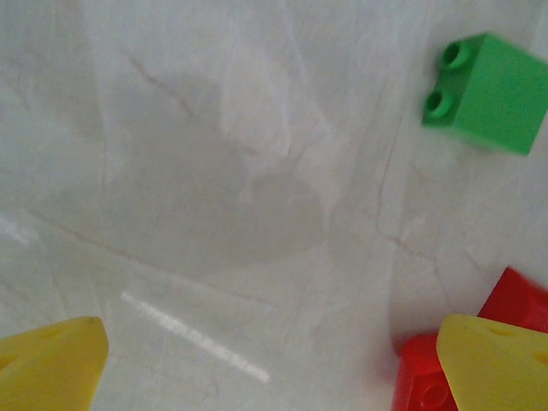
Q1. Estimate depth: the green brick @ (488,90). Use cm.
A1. 11.2 centimetres.

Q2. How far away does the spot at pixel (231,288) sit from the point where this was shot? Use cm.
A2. 12.2 centimetres.

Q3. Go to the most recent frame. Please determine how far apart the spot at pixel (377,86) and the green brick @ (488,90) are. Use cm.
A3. 3.7 centimetres.

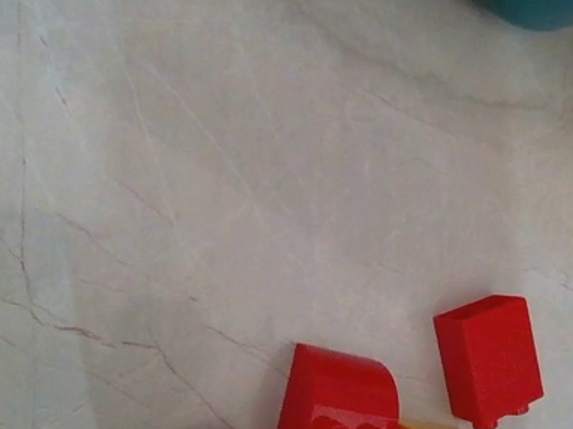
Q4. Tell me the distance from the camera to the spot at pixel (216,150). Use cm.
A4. 18.1 centimetres.

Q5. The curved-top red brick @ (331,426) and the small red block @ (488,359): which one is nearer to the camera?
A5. The curved-top red brick.

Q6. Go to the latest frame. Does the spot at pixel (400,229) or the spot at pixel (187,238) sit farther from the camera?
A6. The spot at pixel (400,229).

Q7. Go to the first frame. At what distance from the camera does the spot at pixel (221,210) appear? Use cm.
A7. 11.4 centimetres.

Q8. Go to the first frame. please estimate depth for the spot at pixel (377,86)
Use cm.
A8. 11.8 centimetres.

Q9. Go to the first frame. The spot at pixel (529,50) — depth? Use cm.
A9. 13.1 centimetres.

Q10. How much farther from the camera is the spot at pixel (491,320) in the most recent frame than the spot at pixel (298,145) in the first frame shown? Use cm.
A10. 9.0 centimetres.

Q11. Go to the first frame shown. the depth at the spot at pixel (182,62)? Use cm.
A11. 9.9 centimetres.

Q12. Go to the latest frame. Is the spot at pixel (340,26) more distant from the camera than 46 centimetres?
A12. Nope.

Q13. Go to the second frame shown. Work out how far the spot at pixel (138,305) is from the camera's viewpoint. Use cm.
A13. 16.8 centimetres.

